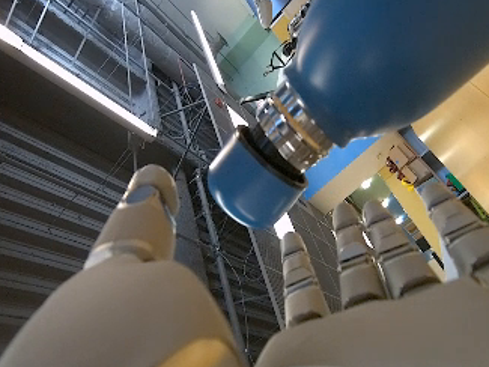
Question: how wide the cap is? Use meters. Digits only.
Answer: 0.038

